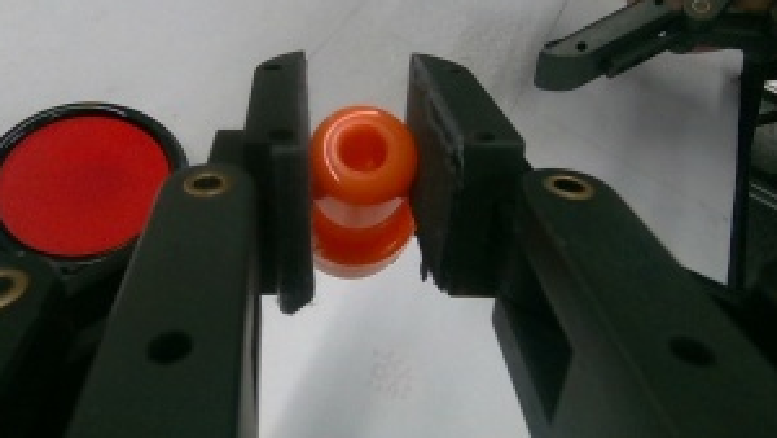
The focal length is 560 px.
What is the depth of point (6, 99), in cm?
21.3
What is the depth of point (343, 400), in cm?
17.3
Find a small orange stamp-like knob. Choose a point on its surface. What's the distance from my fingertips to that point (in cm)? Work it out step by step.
Where the fingertips would meet: at (343, 131), depth ≈ 10.8 cm
Small orange stamp-like knob: at (361, 141), depth ≈ 10.5 cm
Ahead = object depth - fingertip depth = 10.5 - 10.8 = -0.3 cm
Right of the fingertips ≈ 0.3 cm
Down from the fingertips ≈ 0.2 cm
Total distance = √(ahead² + right² + down²) = √((-0.3)² + 0.3² + 0.2²) = 0.5 cm
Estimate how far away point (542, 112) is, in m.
0.269
